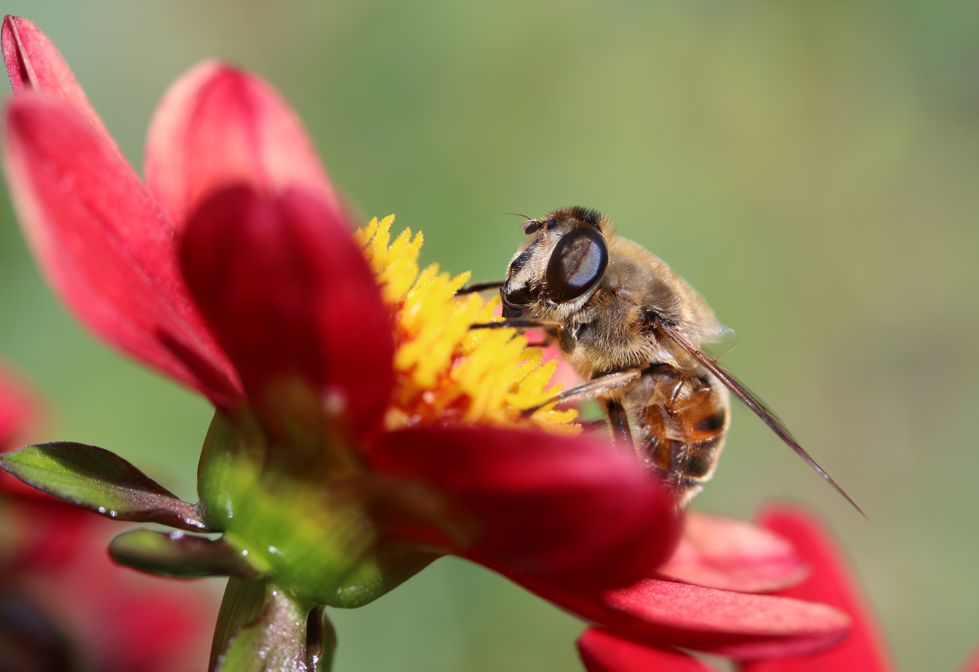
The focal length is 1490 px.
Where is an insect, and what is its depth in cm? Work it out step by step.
Pixel: (632, 342)
Opposite edges: (524, 222), (862, 513)
Size in the image = √((862 − 524)² + (513 − 222)²) = 446 px
Physical size ≈ 1.8 cm
Depth = focal length × physical size ÷ size in the image = 1490 × 1.8 ÷ 446 = 6.0 cm
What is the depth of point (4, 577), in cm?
5.4
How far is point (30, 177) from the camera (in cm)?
3.9
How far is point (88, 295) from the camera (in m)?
0.04
